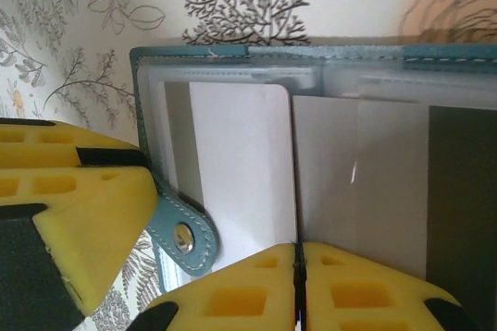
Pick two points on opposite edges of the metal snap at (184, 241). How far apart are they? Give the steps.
Physical size ≈ 1.0 cm
Edges: (179, 223), (188, 252)
Size in pixels = √((188 - 179)² + (252 - 223)²) = 30 px
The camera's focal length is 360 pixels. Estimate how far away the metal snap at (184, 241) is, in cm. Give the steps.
Depth = focal length × physical size / size in pixels = 360 × 1.0 / 30 = 12.0 cm
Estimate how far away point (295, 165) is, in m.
0.089
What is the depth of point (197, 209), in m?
0.116
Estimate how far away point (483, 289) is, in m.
0.068
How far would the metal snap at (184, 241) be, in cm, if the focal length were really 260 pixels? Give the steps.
Depth = focal length × physical size / size in pixels = 260 × 1.0 / 30 = 8.7 cm
